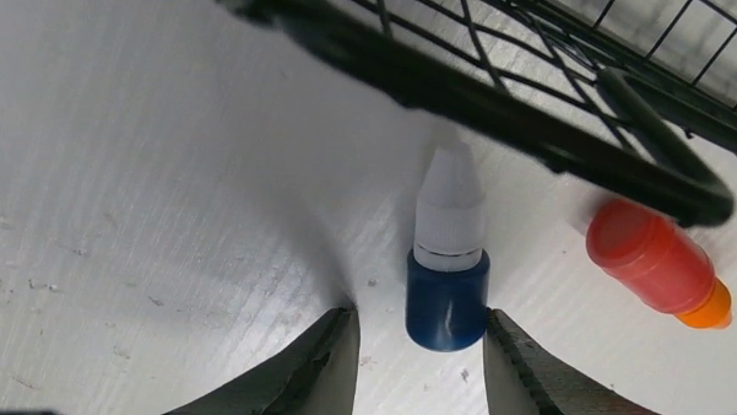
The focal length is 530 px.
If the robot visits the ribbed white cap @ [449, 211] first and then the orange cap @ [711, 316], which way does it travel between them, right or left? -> Right
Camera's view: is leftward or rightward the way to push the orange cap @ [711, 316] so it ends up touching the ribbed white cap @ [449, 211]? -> Leftward
